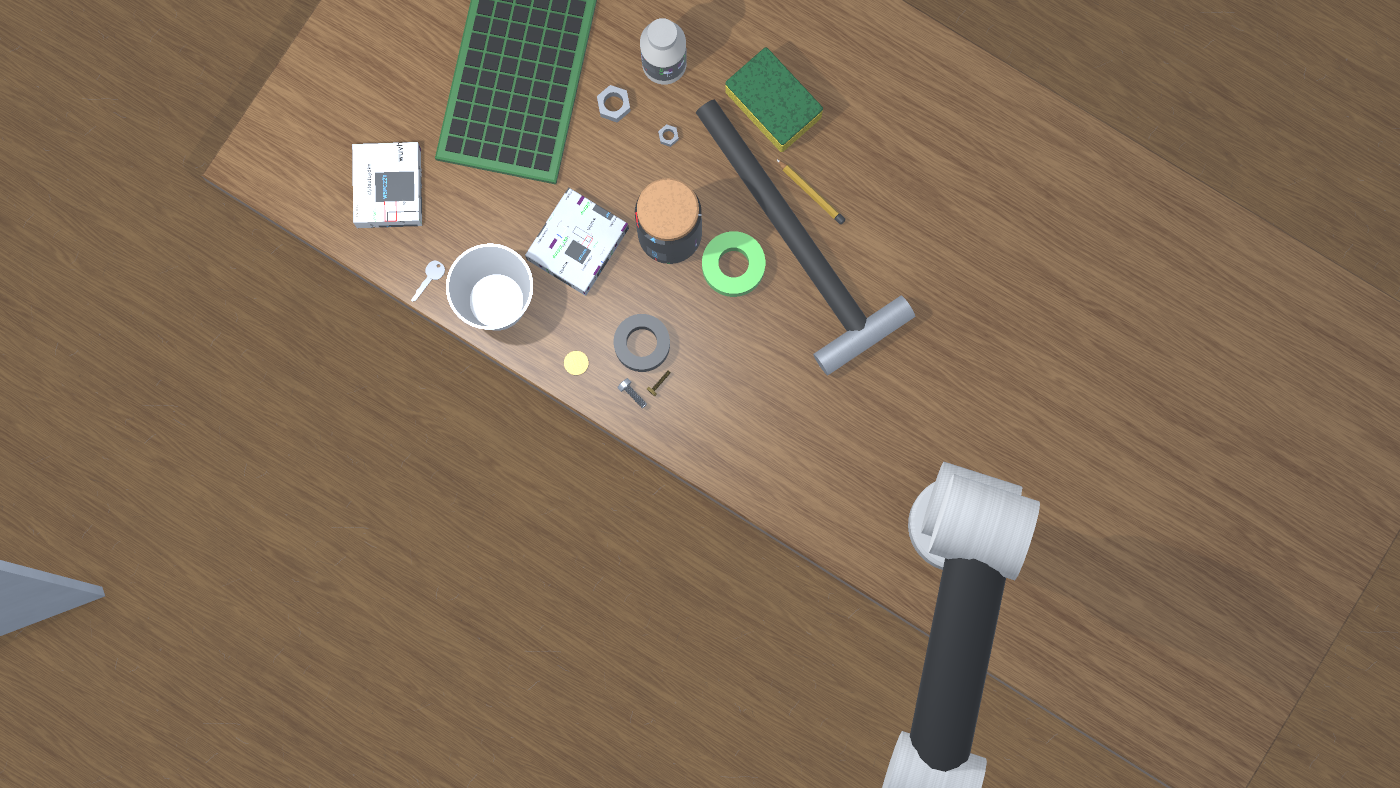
Report the longest visible dimension of the sponge at (x=773, y=99).
Answer:
9 centimetres.
I'm about to grab the sponge at (x=773, y=99). How wide is it?
Answer:
Around 6 centimetres across.
